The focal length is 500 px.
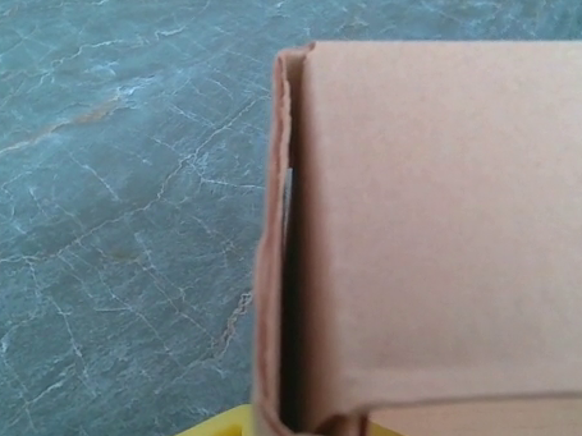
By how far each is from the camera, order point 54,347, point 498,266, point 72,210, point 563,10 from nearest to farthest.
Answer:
point 498,266, point 54,347, point 72,210, point 563,10

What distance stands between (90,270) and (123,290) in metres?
0.01

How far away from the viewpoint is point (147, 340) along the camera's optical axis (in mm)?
138

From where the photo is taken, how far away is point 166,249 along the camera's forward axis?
0.16 m

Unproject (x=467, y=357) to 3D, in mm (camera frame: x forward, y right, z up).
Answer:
(49, 17, -14)

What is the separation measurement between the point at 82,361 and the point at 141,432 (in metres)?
0.03

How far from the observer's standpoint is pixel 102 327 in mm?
139

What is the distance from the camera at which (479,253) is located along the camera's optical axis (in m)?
0.06

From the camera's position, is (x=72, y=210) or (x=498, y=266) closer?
(x=498, y=266)

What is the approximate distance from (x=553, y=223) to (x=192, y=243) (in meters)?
0.12

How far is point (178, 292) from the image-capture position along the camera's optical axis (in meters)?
0.15

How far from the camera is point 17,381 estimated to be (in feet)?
0.42

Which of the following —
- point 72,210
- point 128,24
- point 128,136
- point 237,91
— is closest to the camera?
point 72,210

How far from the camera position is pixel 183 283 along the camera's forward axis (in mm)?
151

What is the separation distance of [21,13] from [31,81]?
56mm

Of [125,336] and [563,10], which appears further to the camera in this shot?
[563,10]

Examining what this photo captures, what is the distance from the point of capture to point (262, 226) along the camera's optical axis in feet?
0.56

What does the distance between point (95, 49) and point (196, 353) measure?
0.16 m

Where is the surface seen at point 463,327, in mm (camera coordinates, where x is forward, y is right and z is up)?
(51, 18, -11)

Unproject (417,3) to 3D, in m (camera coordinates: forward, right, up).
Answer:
(0.285, 0.070, 0.118)

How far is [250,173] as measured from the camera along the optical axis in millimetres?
185

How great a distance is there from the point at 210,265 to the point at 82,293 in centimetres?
3.9

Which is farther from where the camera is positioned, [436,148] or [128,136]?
[128,136]
